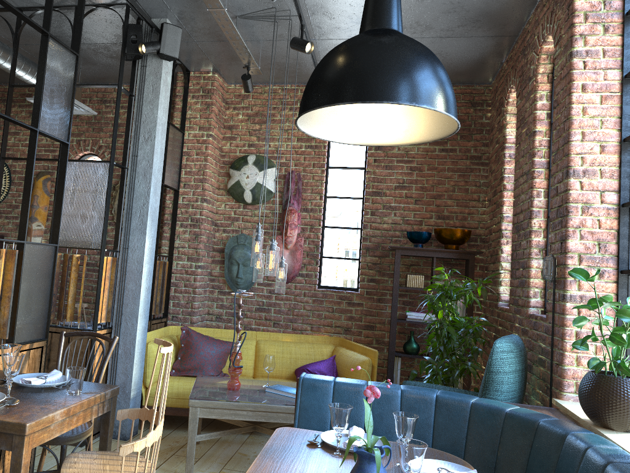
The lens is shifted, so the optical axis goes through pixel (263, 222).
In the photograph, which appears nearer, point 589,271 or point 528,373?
point 589,271

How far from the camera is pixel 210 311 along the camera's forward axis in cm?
563

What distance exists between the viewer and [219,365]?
482 cm

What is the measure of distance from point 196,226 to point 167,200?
0.41 metres

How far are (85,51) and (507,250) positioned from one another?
424cm

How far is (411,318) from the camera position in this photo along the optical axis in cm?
491

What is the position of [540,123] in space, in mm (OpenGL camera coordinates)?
(1846, 660, -3616)

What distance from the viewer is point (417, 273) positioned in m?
5.24

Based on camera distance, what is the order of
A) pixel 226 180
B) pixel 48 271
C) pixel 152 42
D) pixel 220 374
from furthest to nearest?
pixel 226 180 → pixel 220 374 → pixel 152 42 → pixel 48 271

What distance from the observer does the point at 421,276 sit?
16.1 ft

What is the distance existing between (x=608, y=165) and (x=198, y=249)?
3543mm

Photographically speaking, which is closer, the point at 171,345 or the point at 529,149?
the point at 171,345

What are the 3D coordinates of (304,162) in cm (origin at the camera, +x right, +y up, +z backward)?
(42, 61, -557)

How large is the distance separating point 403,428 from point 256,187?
369 cm

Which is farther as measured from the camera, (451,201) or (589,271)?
(451,201)

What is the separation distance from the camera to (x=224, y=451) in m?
4.05

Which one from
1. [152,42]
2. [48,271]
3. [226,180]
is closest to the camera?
[48,271]

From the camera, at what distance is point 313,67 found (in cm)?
519

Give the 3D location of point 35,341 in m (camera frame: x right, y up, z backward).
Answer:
(-1.38, -0.72, -3.29)

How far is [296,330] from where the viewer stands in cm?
542

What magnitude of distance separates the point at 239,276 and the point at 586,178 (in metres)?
3.35

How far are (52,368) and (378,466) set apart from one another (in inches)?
120

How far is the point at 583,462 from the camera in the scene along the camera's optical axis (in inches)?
77.7
